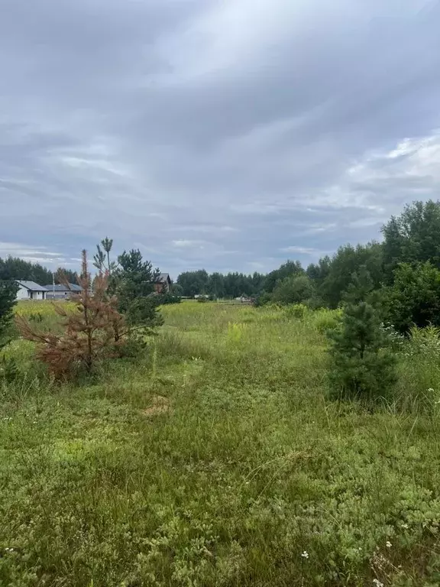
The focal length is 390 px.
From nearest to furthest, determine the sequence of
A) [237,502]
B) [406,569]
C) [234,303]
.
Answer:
[406,569], [237,502], [234,303]

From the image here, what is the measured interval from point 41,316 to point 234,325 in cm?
815

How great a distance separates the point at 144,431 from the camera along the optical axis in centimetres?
421

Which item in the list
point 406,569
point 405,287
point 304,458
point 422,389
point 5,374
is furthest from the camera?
point 405,287

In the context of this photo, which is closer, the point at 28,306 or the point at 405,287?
the point at 405,287

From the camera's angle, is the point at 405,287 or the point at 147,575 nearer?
the point at 147,575

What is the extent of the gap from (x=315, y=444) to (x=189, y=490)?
1369 millimetres

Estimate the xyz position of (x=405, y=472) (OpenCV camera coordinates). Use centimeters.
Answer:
(151, 146, 314)

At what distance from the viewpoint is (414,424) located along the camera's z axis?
13.2 feet

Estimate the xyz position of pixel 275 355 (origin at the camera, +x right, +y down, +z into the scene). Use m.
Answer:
(1.17, 1.32, 8.19)

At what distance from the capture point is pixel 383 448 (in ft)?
11.7

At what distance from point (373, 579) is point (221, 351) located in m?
6.64

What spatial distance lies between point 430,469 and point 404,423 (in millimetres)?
1038

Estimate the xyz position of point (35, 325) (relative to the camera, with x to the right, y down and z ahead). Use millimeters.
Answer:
(-5407, 929, 11312)

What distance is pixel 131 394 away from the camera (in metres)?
5.65

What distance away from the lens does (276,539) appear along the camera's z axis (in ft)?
7.85

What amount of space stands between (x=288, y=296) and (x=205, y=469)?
3389 cm

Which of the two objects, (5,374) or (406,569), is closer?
(406,569)

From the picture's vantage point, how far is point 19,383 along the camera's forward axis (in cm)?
614

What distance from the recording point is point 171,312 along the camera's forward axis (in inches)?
818

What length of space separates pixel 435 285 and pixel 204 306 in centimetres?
2232

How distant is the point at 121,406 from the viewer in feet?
17.0

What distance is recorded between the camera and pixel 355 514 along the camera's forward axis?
8.51 ft
